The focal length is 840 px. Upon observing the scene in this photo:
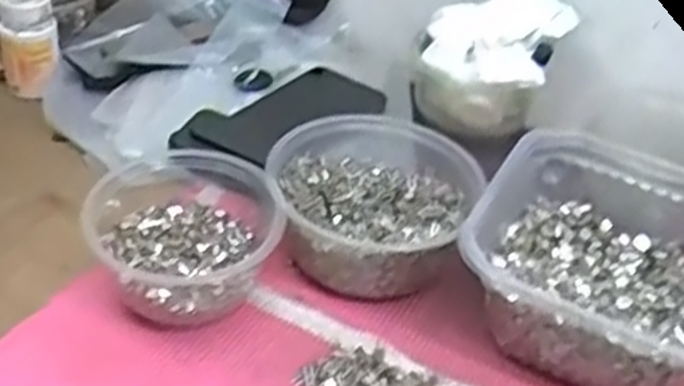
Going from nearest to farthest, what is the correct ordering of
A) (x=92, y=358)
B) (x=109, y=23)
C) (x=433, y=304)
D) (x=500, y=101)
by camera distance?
(x=92, y=358)
(x=433, y=304)
(x=500, y=101)
(x=109, y=23)

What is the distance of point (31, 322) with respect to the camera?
0.481 metres

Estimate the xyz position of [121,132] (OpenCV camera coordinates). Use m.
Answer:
(-0.171, -0.047, 0.641)

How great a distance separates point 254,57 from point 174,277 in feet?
1.070

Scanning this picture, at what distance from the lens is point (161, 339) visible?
48.7 cm

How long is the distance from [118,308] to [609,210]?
1.069 ft

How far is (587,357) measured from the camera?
0.460 metres

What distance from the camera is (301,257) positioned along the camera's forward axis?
518mm

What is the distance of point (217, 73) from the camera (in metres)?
0.715

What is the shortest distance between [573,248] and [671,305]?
68 millimetres

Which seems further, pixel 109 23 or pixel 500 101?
pixel 109 23

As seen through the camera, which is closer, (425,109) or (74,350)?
(74,350)

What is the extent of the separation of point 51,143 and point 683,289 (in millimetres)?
459

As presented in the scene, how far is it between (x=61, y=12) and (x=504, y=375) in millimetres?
469

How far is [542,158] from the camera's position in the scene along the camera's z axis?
558 millimetres

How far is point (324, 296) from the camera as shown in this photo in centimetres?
53.1

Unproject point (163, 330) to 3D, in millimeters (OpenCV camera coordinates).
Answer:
(-105, 80, 489)

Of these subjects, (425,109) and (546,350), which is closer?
(546,350)

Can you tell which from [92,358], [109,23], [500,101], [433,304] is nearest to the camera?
[92,358]

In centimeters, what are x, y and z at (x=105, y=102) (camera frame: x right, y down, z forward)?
(-19.0, -7.2, 66.3)

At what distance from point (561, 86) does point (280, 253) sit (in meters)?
0.269

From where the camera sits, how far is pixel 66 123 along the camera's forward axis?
655 mm

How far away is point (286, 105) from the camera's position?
0.693 metres
